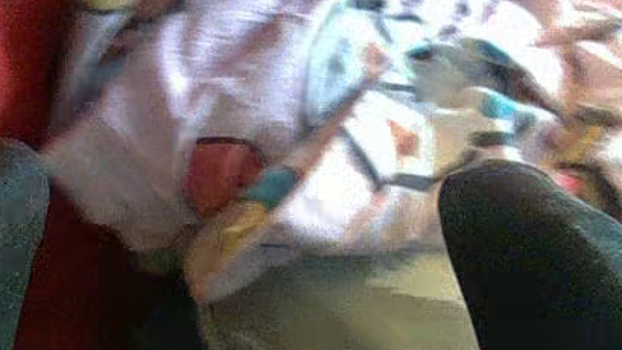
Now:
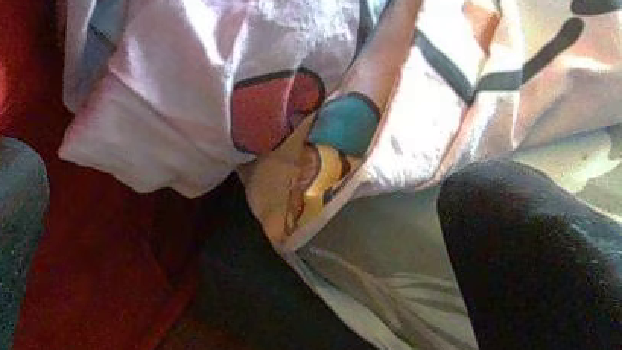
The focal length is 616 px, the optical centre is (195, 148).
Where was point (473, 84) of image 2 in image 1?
[384, 177]
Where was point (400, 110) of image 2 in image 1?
[319, 178]
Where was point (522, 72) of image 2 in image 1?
[426, 179]
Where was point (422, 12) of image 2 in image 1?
[350, 117]
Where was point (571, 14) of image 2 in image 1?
[468, 143]
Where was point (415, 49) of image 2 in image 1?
[338, 138]
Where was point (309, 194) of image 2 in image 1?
[231, 229]
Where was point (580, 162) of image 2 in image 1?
hidden
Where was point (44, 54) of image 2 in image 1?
[43, 86]
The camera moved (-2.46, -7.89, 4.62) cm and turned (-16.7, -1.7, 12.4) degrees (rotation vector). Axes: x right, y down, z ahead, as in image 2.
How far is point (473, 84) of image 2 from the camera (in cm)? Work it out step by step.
Match in image 1: (384, 177)
Lens distortion: small
With the camera's turn undone = (384, 177) rotated by (16.7, 1.7, -12.4) degrees = (394, -51)
Parallax in y = -51 - 84 = -135 px
Pixels from centre = -51 - 148 = -199 px
Depth = (focal length · move down - pixels from centre · move ahead) / parallax = (616 · (-7.89) - (-199) · 4.62) / (-135) = (-4860.24 - (-919.38)) / (-135) = -3940.86 / (-135) = 29.2 cm
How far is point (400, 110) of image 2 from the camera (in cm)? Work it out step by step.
Match in image 1: (319, 178)
Lens distortion: small
With the camera's turn undone = (319, 178) rotated by (16.7, 1.7, -12.4) degrees = (327, -35)
Parallax in y = -35 - 110 = -145 px
Pixels from centre = -35 - 148 = -183 px
Depth = (focal length · move down - pixels from centre · move ahead) / parallax = (616 · (-7.89) - (-183) · 4.62) / (-145) = (-4860.24 - (-845.46)) / (-145) = -4014.78 / (-145) = 27.7 cm
